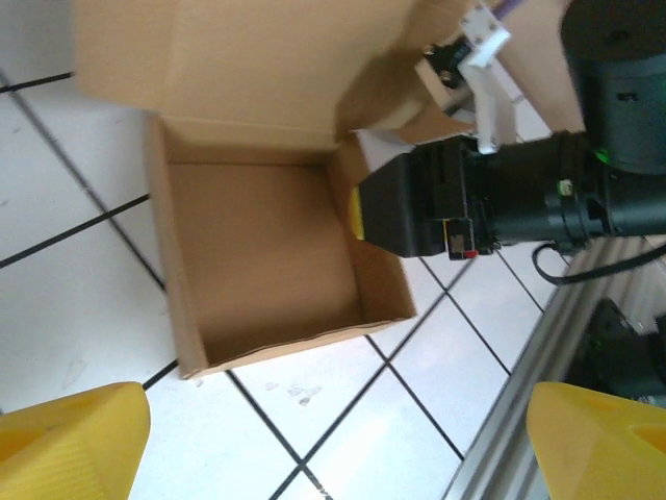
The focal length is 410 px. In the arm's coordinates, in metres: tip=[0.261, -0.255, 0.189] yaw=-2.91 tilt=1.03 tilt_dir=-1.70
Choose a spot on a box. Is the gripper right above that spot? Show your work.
Box: at (251, 83)
Spot straight below the gripper: (177, 435)
Offset right in the image ≈ -0.007 m (measured parallel to the ground, though from here the point appears right of the landing spot)
Offset up in the image ≈ 0.185 m
Image right, in the arm's axes = (cos(yaw), sin(yaw)) = (cos(-2.91), sin(-2.91)) = (-0.973, -0.230)
Image up, in the arm's axes = (-sin(yaw), cos(yaw)) = (0.230, -0.973)
Move = offset right × image right + offset up × image up = -0.007 × (-0.973, -0.230) + 0.185 × (0.230, -0.973) = (0.049, -0.178) m
Goal = tip + move = (0.261, -0.255) + (0.049, -0.178) = (0.310, -0.433) m
Distance to move = √(0.049² + (-0.178)²) = 0.185 m
Lined up (within 0.02 m)? 0.185 ≥ 0.02, so no
